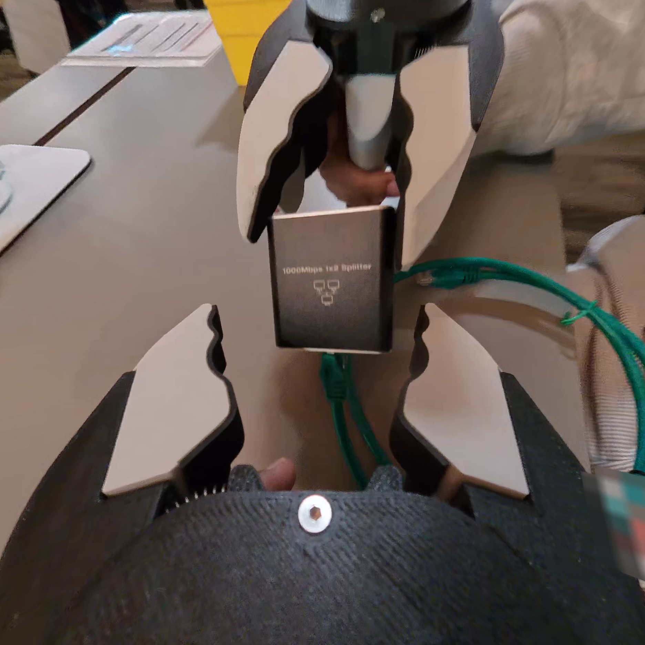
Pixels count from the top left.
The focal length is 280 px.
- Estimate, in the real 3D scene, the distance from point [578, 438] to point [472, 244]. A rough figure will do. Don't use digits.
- Fourteen centimetres
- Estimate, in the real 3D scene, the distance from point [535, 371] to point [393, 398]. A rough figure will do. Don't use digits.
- Nine centimetres
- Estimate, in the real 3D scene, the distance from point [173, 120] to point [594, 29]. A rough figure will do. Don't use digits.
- Forty-one centimetres
